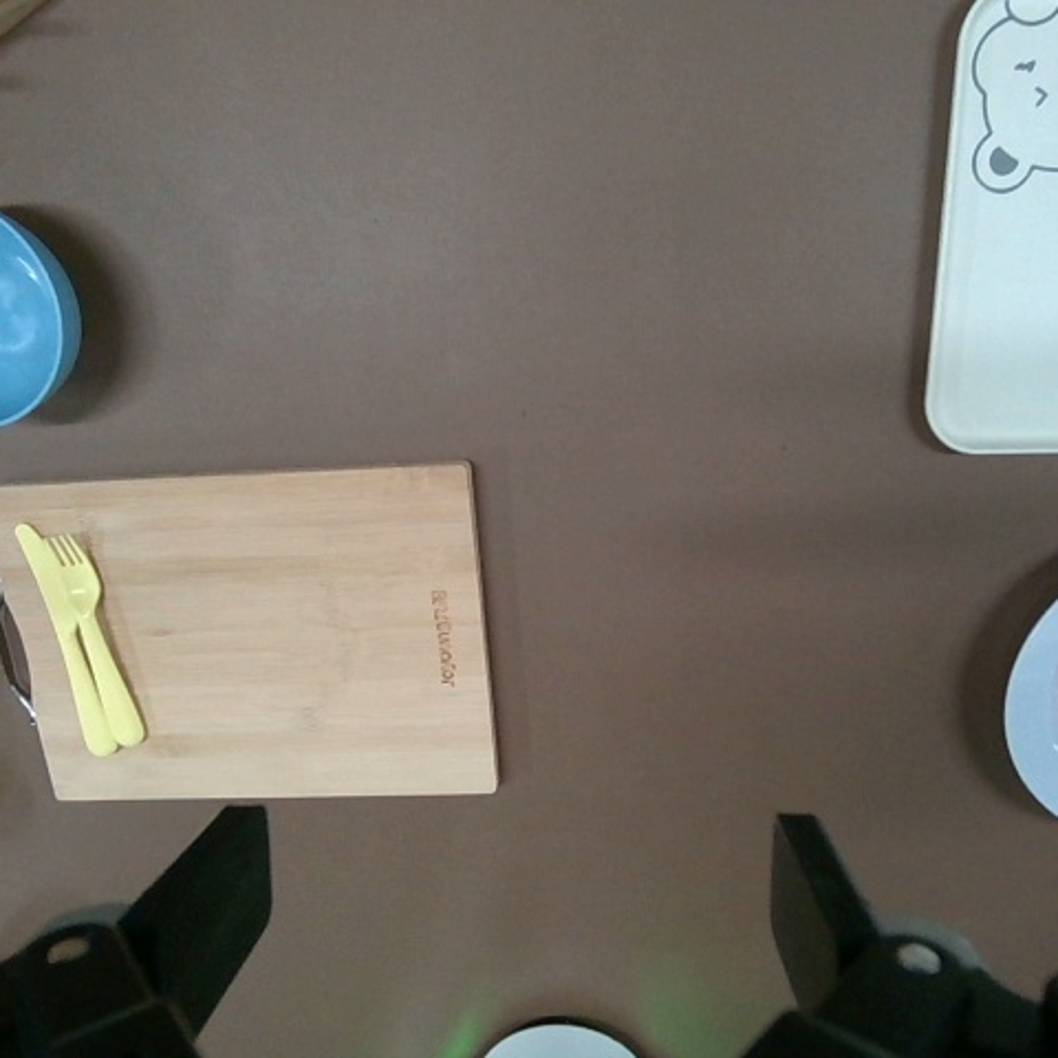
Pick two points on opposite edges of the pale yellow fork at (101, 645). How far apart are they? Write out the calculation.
True size ~ 15.3 cm
Edge pixels: (65, 537), (134, 744)
Size in pixels = sqrt((134 - 65)**2 + (744 - 537)**2) = 218 px
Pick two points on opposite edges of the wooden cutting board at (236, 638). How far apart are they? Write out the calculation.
True size ~ 32.5 cm
Edge pixels: (26, 649), (484, 627)
Size in pixels = sqrt((484 - 26)**2 + (649 - 627)**2) = 459 px
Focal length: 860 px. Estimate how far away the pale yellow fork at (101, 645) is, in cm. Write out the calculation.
Depth = focal length * true size / size in pixels = 860 * 15.3 / 218 = 60.4 cm
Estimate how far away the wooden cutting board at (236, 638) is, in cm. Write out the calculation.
Depth = focal length * true size / size in pixels = 860 * 32.5 / 459 = 60.9 cm
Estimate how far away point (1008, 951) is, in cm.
64.6
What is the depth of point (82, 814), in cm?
64.4
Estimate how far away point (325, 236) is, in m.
0.52
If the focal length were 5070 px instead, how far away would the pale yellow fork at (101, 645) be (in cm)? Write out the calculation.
Depth = focal length * true size / size in pixels = 5070 * 15.3 / 218 = 355.8 cm
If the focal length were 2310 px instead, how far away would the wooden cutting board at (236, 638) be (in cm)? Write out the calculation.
Depth = focal length * true size / size in pixels = 2310 * 32.5 / 459 = 163.6 cm
